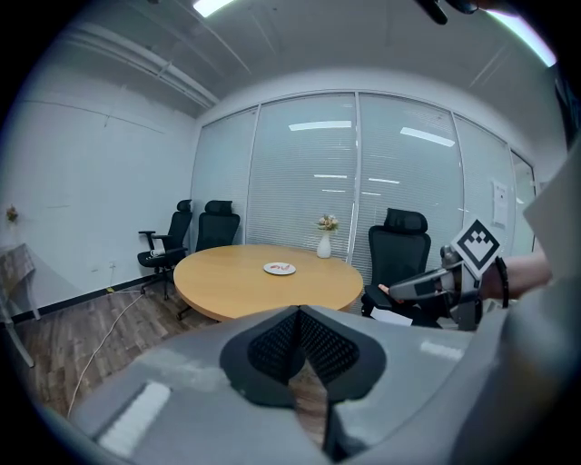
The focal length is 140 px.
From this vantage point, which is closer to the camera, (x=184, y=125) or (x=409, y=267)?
(x=409, y=267)

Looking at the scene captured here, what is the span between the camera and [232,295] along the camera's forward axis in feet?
1.261

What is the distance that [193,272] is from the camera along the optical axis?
1.636 ft

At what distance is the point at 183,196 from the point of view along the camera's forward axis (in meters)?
1.675

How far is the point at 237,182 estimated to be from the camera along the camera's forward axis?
4.600 feet

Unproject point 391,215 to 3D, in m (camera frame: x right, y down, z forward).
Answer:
(0.685, -0.128, 0.824)

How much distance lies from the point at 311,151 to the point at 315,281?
3.692 feet

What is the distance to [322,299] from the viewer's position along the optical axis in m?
0.417

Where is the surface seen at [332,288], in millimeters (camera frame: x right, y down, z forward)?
(155, 210, 499)

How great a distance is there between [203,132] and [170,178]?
84.7 cm

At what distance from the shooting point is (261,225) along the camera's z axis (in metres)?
1.355

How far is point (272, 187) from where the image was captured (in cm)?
128.2

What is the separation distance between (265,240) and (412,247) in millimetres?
1268

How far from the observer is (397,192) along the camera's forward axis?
3.104ft

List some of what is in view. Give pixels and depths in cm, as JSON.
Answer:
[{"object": "plate", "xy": [280, 268], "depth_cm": 65.0}]

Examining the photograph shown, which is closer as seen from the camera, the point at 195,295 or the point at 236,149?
the point at 195,295

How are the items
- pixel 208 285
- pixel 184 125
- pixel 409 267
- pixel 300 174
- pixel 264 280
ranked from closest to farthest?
pixel 208 285 → pixel 264 280 → pixel 409 267 → pixel 300 174 → pixel 184 125

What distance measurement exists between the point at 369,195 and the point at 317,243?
1.994 feet
